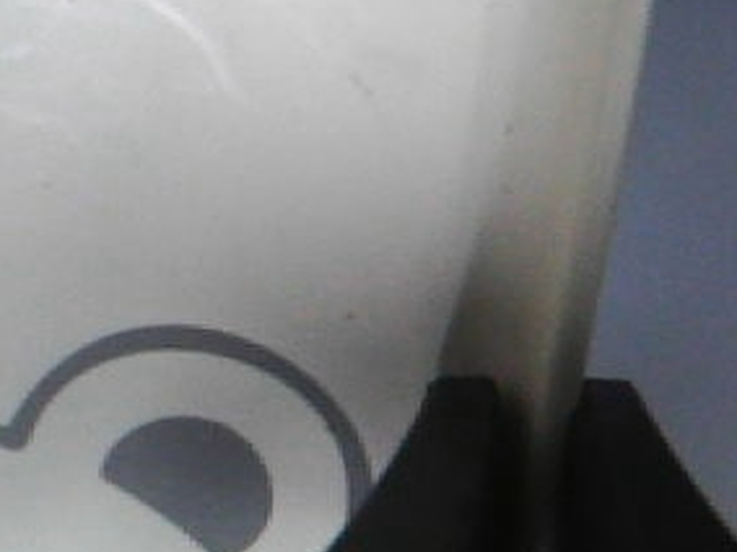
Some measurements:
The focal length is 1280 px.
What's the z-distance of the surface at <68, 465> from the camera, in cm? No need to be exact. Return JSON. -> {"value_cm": 15}
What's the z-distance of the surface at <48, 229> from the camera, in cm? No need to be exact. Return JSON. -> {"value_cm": 14}
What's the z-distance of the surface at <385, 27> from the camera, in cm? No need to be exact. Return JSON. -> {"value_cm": 12}
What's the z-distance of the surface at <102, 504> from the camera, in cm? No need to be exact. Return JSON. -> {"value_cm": 15}
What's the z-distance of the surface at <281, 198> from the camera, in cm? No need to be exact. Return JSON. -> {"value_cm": 13}
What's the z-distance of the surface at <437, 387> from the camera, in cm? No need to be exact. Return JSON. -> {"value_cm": 11}
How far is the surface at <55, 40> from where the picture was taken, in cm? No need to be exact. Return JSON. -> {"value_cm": 13}
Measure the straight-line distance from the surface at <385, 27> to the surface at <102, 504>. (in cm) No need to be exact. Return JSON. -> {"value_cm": 6}
